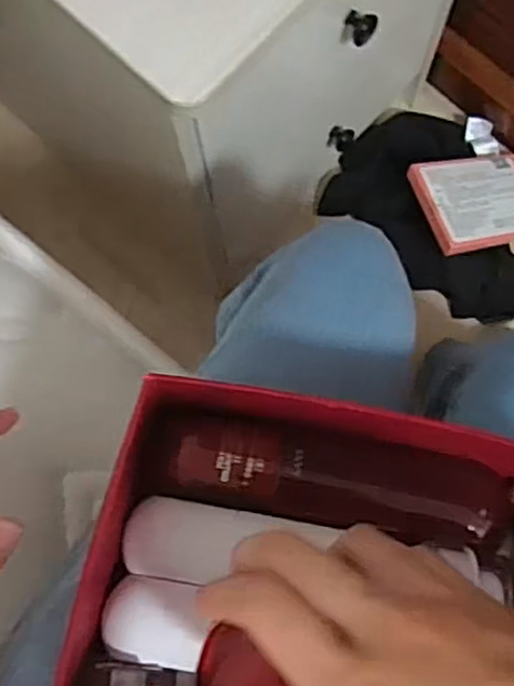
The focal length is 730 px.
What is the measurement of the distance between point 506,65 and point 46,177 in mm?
620

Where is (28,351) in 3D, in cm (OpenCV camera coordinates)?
(-14.1, 0.7, 47.5)

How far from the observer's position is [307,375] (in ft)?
1.35

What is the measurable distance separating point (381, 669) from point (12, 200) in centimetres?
96.7

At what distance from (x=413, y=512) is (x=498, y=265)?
0.67 metres

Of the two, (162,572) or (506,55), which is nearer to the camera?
(162,572)

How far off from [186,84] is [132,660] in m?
0.36

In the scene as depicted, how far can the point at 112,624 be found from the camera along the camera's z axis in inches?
12.30

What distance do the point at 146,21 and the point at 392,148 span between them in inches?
21.74

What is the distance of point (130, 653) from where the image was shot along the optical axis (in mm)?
306

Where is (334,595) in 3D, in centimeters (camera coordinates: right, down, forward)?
(2.4, 7.7, 21.6)

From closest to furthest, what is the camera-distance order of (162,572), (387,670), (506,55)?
(387,670)
(162,572)
(506,55)

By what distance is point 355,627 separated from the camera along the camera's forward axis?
0.21 meters

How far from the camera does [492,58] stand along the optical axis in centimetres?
90.4

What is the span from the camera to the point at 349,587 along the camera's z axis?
218 mm

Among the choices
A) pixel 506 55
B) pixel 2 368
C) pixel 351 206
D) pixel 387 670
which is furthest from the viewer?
pixel 351 206

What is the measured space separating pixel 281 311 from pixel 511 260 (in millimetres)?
622

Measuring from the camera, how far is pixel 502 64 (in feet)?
2.96

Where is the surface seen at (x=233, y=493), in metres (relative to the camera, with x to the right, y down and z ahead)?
(-0.010, 0.067, 0.321)

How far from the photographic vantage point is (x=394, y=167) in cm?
99.4

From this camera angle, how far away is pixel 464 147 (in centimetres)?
98.2
